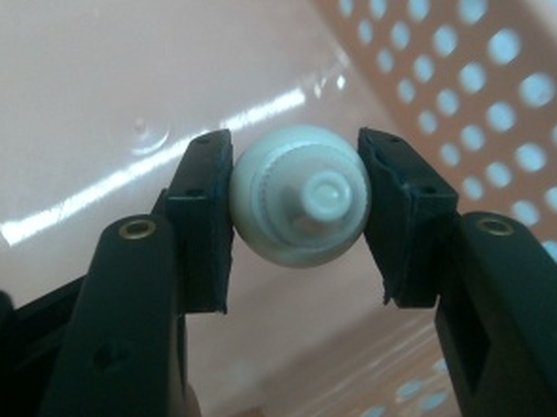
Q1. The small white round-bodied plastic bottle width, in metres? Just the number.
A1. 0.031

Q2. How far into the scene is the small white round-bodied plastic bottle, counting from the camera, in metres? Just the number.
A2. 0.086

